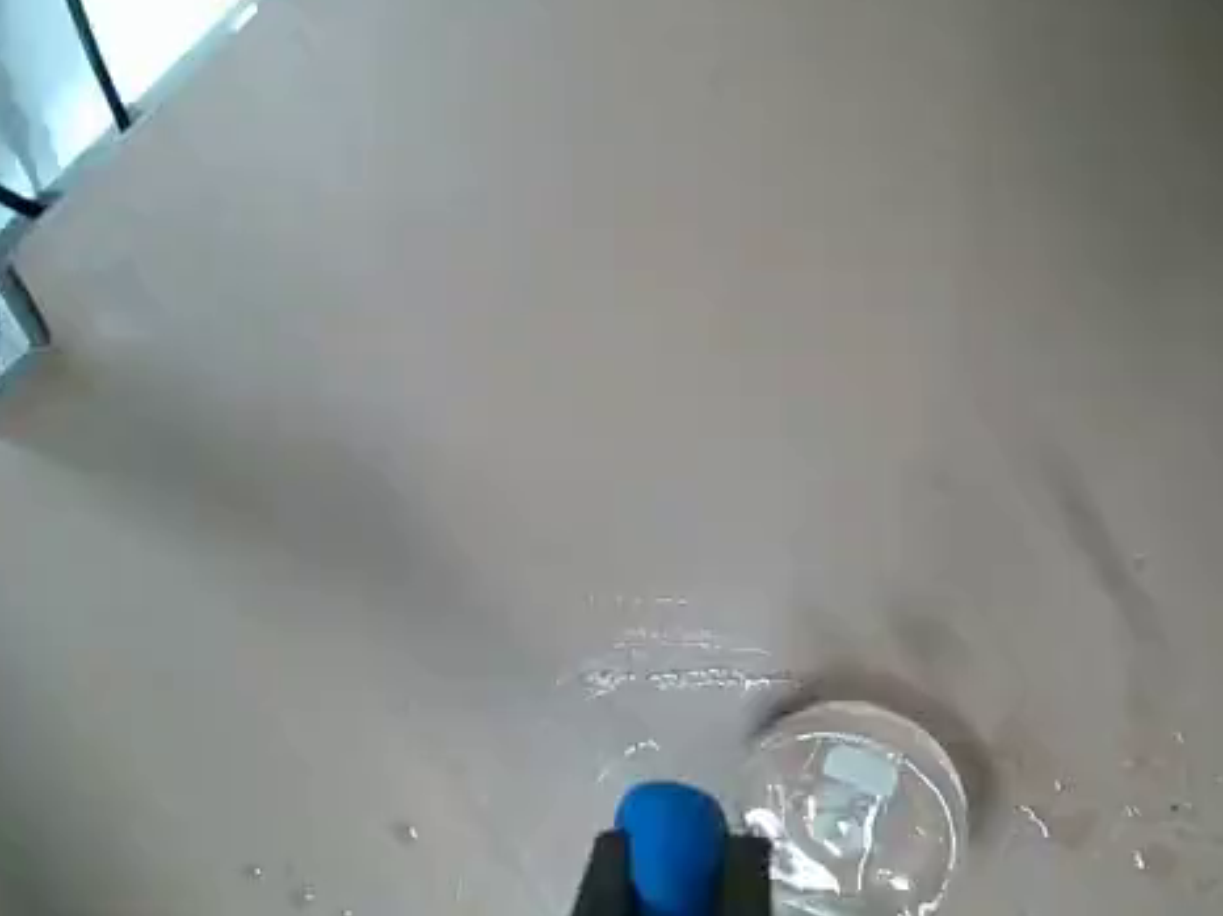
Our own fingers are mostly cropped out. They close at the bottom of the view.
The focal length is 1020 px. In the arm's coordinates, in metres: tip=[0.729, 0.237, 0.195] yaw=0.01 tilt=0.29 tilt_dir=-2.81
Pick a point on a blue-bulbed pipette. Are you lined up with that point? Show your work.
Blue-bulbed pipette: pixel (667, 904)
Where the gripper would land: (876, 578)
Gap right in the picture ≈ 0.004 m
Gap up in the picture ≈ 0.009 m (as if seen from straight overhead; perspective puts the point's pixel below the landing spot)
Picture right, in the arm's axes = (cos(yaw), sin(yaw)) = (cos(0.01), sin(0.01)) = (1.000, 0.010)
Picture up, in the arm's axes = (-sin(yaw), cos(yaw)) = (-0.010, 1.000)
Move = gap right · picture right + gap up · picture up = 0.004 · (1.000, 0.010) + 0.009 · (-0.010, 1.000) = (0.004, 0.009) m
Goal = tip + move = (0.729, 0.237) + (0.004, 0.009) = (0.733, 0.246) m
Distance to move = √(0.004² + 0.009²) = 0.010 m
Lined up (within 0.02 m)? 0.010 < 0.02, so yes
